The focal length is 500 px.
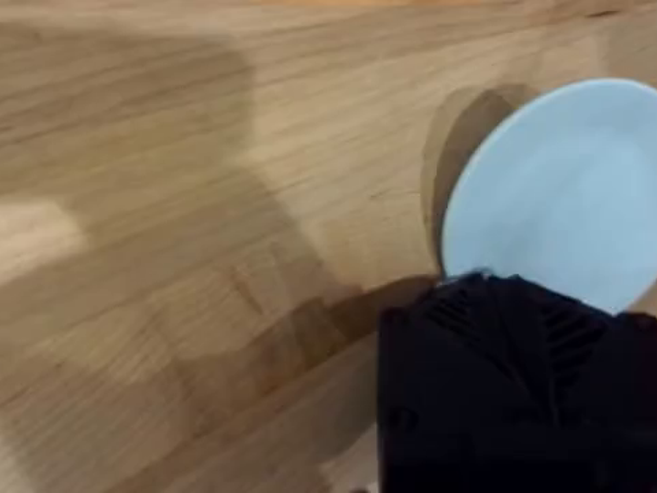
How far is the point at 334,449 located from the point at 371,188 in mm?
95

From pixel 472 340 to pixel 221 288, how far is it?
0.079 meters

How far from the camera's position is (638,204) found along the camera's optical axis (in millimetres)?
186

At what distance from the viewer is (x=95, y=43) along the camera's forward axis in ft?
0.414

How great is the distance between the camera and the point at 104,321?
0.134 m

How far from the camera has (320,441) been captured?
0.176m

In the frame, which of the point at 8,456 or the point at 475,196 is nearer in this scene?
the point at 8,456

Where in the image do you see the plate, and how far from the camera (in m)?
(570, 192), 0.183 m

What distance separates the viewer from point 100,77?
128 mm

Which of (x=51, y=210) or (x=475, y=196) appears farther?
(x=475, y=196)

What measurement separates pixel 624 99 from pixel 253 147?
0.132 m

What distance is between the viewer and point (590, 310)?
16.1 centimetres

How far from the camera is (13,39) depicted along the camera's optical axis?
0.387 feet

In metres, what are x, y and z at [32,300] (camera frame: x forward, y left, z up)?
(0.125, 0.071, -0.013)

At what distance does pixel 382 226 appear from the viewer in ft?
0.591

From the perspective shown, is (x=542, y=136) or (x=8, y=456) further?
(x=542, y=136)

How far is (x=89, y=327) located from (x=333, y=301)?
7.4 centimetres

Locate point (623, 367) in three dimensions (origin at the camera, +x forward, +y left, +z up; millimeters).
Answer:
(135, -84, -34)
